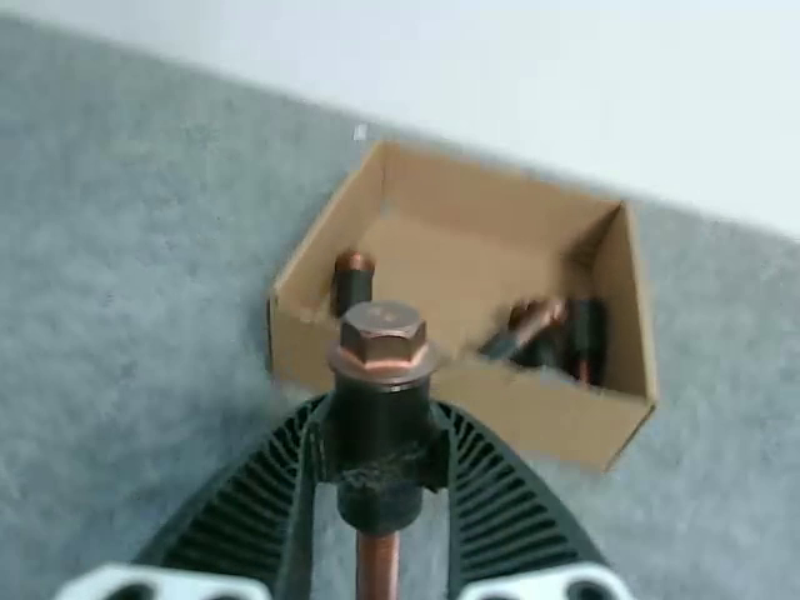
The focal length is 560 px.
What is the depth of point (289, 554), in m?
0.08
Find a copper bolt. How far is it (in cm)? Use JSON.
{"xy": [376, 553], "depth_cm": 11.8}
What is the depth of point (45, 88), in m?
0.42
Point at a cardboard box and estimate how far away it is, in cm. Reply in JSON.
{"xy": [468, 238], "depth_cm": 35.8}
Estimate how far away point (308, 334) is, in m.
0.22
